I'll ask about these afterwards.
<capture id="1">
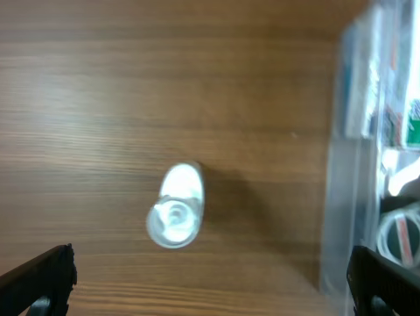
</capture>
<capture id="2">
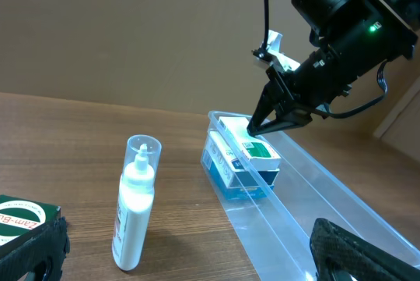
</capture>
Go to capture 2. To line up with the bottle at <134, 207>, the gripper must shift left.
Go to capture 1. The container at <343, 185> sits 25 cm from the gripper's fingertips.
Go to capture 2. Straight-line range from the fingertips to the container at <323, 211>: 33 cm.
